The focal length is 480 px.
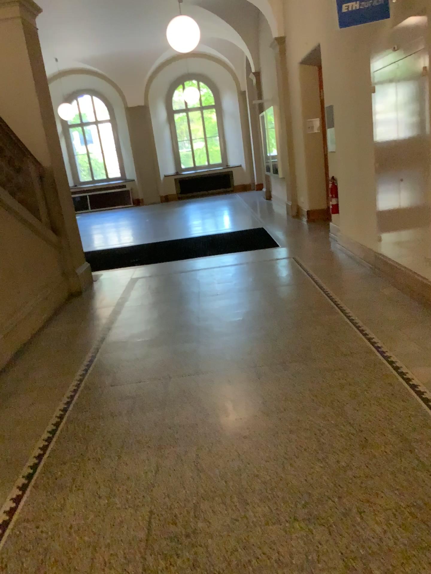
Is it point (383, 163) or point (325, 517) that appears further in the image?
point (383, 163)

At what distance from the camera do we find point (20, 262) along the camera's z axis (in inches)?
173

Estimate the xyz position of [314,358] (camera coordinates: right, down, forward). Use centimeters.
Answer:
(68, 53, 324)

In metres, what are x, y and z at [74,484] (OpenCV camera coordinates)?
(-0.67, 0.97, 2.28)

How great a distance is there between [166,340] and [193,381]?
2.62ft

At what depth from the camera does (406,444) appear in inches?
88.7

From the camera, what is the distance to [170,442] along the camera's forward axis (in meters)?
2.52

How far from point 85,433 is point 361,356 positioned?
5.92 feet

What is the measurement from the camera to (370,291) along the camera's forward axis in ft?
14.3

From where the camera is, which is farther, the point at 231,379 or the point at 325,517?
the point at 231,379

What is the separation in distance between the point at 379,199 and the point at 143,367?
266cm

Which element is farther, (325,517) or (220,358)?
(220,358)

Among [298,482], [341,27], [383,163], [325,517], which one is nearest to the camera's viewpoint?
[325,517]

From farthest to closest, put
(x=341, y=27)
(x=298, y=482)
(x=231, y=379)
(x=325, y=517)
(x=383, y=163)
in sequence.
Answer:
(x=383, y=163), (x=341, y=27), (x=231, y=379), (x=298, y=482), (x=325, y=517)

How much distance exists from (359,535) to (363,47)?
393 cm

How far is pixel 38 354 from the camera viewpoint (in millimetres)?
3959

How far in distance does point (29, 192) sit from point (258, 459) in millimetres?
3710

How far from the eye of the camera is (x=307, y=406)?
8.79 feet

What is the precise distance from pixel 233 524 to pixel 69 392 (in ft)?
5.57

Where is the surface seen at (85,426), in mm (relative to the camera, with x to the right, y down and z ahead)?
(-749, 843, 2773)

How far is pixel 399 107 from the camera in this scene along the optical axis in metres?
3.84

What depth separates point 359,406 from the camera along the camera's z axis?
261cm

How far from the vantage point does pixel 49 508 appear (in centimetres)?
214
